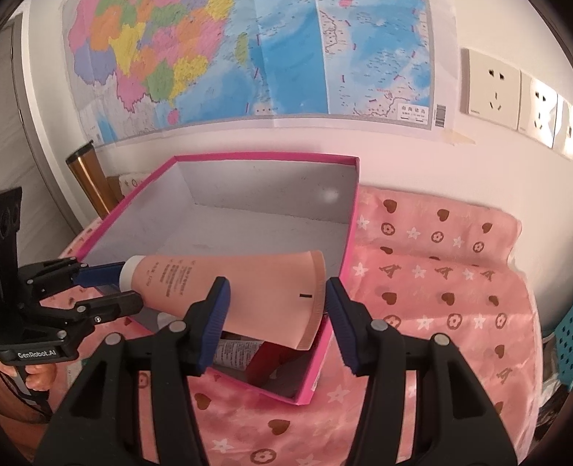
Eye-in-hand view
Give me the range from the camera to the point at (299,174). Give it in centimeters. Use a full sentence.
Relative to the camera, the point at (299,174) sits at a depth of 28 cm.

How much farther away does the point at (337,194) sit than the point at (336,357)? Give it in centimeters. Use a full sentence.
From the camera, the point at (337,194) is more distant than the point at (336,357) by 9 cm.

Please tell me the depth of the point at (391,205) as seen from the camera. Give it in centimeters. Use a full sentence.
In this image, the depth of the point at (391,205) is roughly 28 cm.

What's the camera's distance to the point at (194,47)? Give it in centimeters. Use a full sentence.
The estimated depth of the point at (194,47) from the camera is 23 cm.

